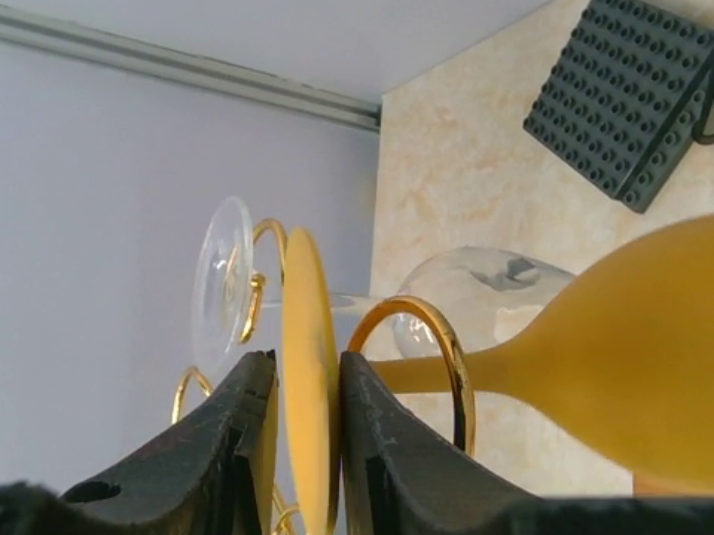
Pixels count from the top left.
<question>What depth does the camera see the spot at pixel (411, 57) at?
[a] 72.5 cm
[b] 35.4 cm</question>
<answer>[a]</answer>
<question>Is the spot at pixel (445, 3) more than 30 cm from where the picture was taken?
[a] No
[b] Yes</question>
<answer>[b]</answer>
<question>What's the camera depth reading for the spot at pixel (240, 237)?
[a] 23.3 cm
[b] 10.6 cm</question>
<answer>[a]</answer>
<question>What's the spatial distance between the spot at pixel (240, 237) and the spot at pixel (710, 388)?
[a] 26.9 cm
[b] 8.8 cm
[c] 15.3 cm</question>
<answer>[c]</answer>
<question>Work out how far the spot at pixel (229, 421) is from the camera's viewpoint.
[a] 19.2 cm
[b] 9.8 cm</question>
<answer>[b]</answer>
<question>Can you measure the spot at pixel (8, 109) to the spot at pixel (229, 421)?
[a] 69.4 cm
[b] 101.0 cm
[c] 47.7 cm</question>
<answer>[a]</answer>
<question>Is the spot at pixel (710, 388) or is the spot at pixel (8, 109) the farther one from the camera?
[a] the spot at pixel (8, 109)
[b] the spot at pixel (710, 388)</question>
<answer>[a]</answer>
